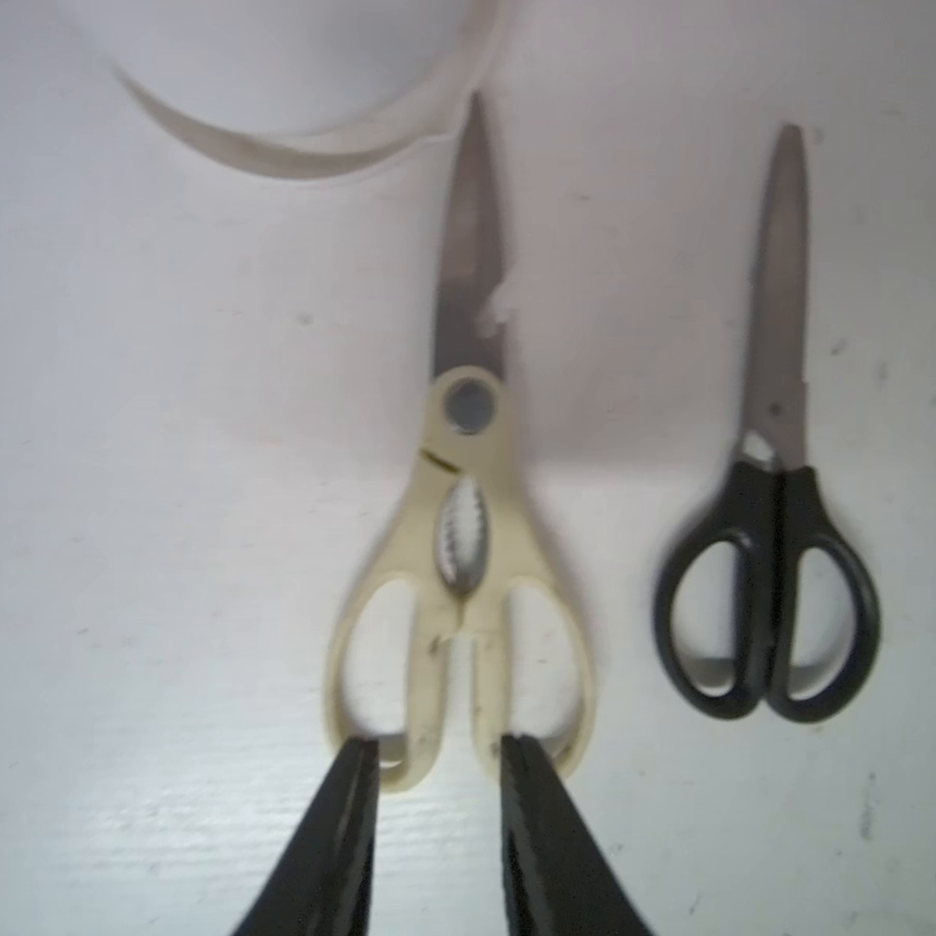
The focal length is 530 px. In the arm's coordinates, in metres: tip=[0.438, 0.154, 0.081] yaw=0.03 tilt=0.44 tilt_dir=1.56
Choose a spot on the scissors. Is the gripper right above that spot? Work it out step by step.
Scissors: pixel (767, 515)
Spot straight below the gripper: (428, 641)
Error right in the image ≈ 0.103 m
Error up in the image ≈ 0.036 m
Image right, in the arm's axes = (cos(yaw), sin(yaw)) = (cos(0.03), sin(0.03)) = (1.000, 0.030)
Image up, in the arm's axes = (-sin(yaw), cos(yaw)) = (-0.030, 1.000)
Move = error right × image right + error up × image up = 0.103 × (1.000, 0.030) + 0.036 × (-0.030, 1.000) = (0.102, 0.039) m
Target = tip + move = (0.438, 0.154) + (0.102, 0.039) = (0.540, 0.193) m
Distance to move = √(0.102² + 0.039²) = 0.109 m
Lined up (within 0.02 m)? 0.109 ≥ 0.02, so no
